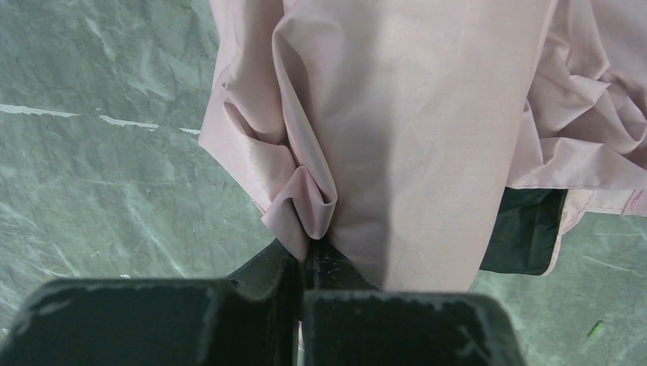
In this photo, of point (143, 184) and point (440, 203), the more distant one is point (143, 184).
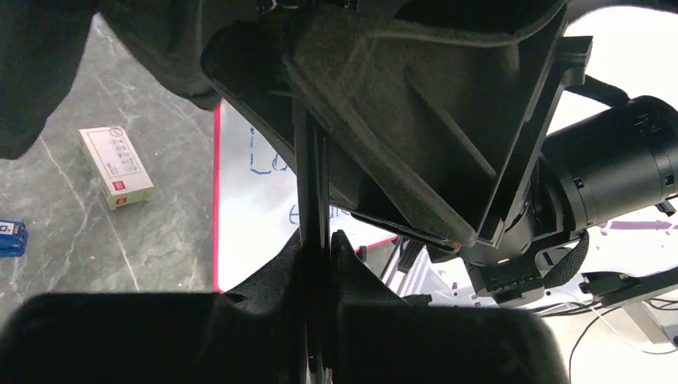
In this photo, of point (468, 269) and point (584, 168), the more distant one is point (468, 269).
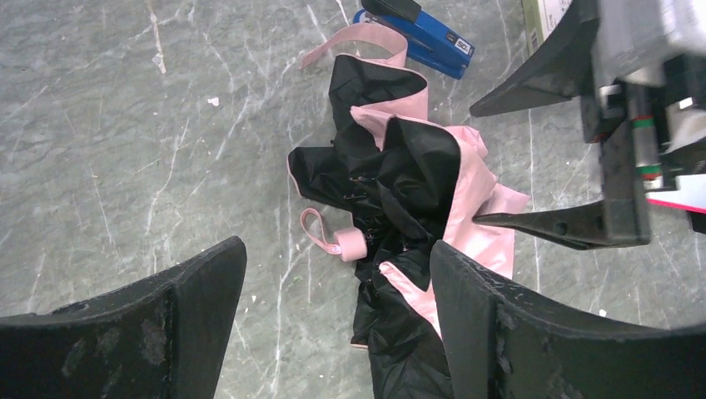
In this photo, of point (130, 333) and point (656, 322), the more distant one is point (656, 322).
